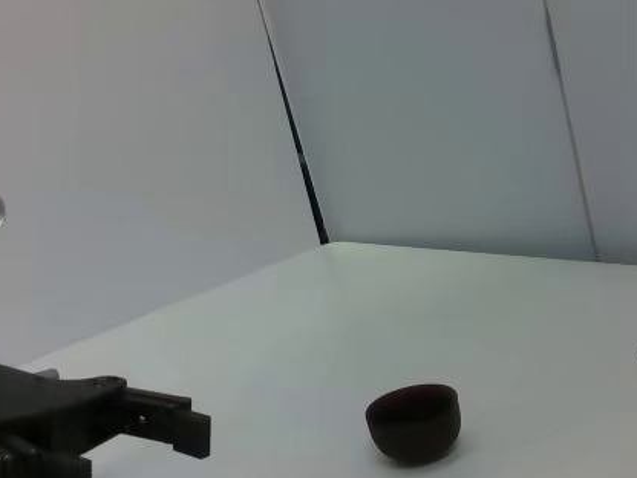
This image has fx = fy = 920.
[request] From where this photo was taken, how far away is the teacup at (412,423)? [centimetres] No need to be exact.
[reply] 49cm, roughly.
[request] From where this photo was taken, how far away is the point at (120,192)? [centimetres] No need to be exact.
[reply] 94cm, roughly.
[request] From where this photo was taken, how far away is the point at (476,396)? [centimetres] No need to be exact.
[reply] 56cm, roughly.
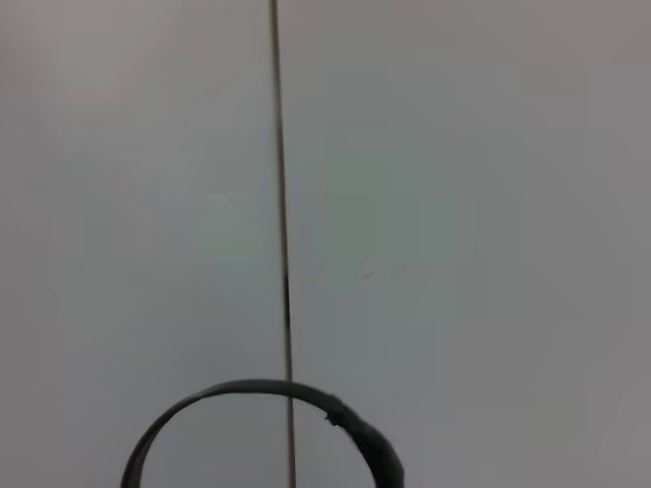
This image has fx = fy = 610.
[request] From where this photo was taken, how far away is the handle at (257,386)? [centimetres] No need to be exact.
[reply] 53cm, roughly.
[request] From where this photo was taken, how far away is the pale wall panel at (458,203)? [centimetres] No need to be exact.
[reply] 50cm, roughly.
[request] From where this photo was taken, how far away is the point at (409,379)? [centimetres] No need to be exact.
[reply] 51cm, roughly.
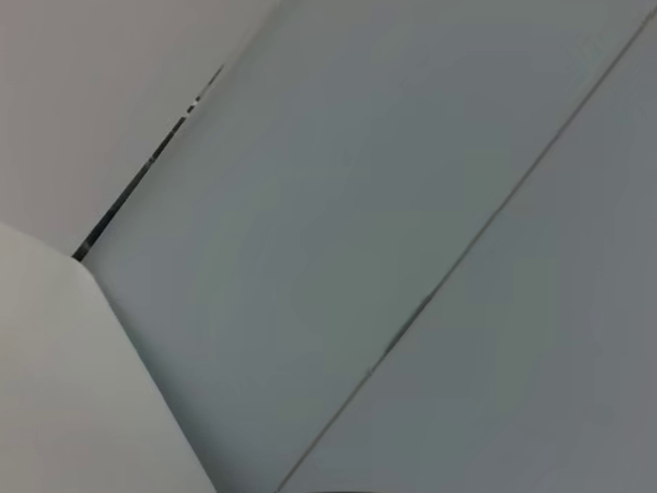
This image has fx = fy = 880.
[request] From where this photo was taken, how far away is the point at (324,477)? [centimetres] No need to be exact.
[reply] 58cm, roughly.
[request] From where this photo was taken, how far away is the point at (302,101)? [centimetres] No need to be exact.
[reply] 77cm, roughly.
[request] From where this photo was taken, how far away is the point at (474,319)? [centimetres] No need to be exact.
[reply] 54cm, roughly.
